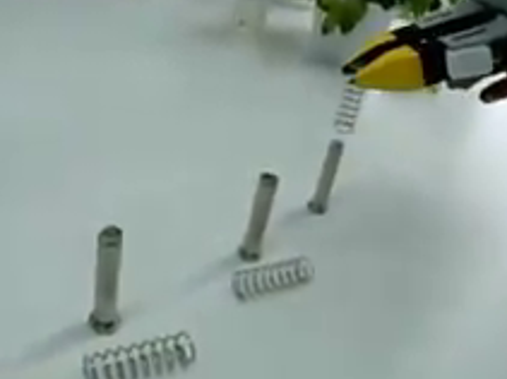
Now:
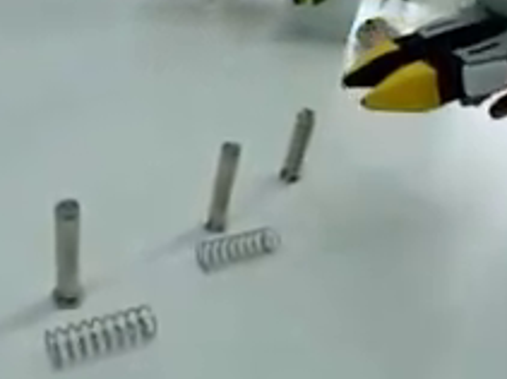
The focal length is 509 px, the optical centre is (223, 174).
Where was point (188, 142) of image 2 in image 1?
[220, 168]
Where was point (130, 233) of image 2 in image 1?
[166, 260]
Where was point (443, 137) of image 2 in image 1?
[464, 165]
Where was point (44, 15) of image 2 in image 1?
[74, 37]
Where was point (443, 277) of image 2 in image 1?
[471, 309]
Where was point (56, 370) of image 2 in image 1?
out of view
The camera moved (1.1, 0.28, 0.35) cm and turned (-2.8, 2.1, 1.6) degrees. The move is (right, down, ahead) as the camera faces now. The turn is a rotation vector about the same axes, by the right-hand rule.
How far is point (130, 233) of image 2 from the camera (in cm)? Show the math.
In image 1: (166, 260)
Lens distortion: small
With the camera's turn undone = (166, 260) rotated by (2.8, -2.1, -1.6) degrees = (150, 237)
Shift in x = 150 - 130 = 20 px
Pixels from centre = 150 - 223 = -73 px
Depth = (focal length · move right - pixels from centre · move ahead) / shift = (509 · 1.1 - (-73) · 0.35) / 20 = (559.9 - (-25.55)) / 20 = 585.45 / 20 = 29.3 cm
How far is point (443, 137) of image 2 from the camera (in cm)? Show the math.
In image 1: (464, 165)
Lens distortion: too large to triangulate
Estimated depth ≈ 54.6 cm
